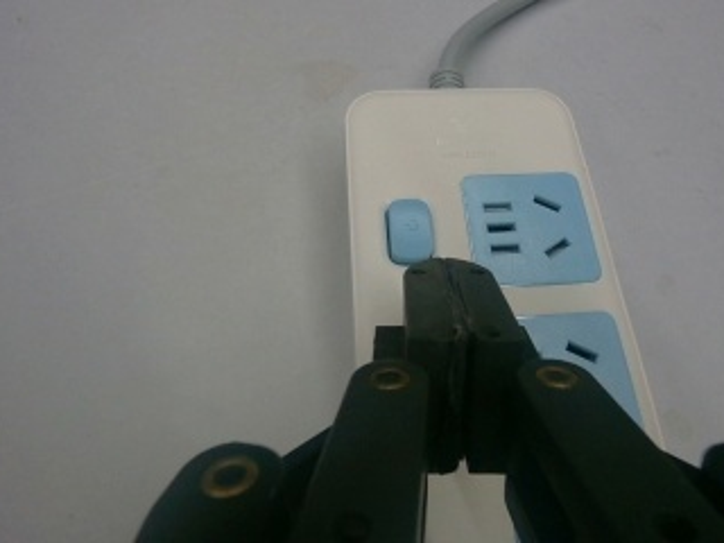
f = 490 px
Input: Give me the depth of pixel 532,299.
Output: 12.1cm.
Input: Looking at this photo, what's the depth of pixel 259,435?
Output: 13.8cm.
Input: How far off is the strip at 453,136 from whoever took this picture?
Output: 14.1cm.
Input: From where this photo was taken, how far away is the blue socket at 530,229?
Output: 12.9cm.
Input: Along the viewing direction, how far away is pixel 317,195?
Output: 16.8cm.
Input: I want to know how far pixel 28,41 is from the camera.
Output: 19.7cm.
